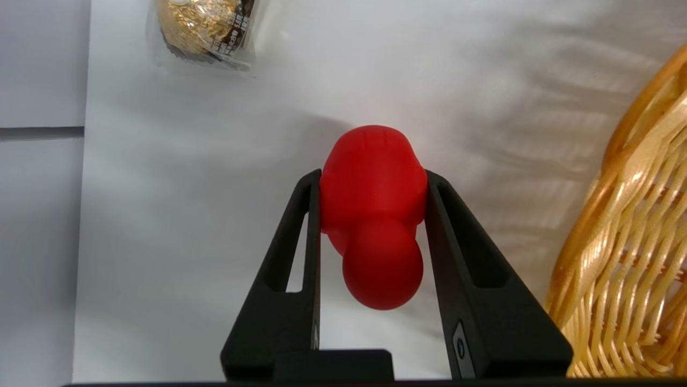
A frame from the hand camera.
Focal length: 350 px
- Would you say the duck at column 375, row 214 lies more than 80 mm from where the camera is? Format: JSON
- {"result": true}
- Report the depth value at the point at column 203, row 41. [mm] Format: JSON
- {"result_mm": 133}
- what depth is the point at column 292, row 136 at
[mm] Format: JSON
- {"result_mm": 156}
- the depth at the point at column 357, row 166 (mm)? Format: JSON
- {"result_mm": 104}
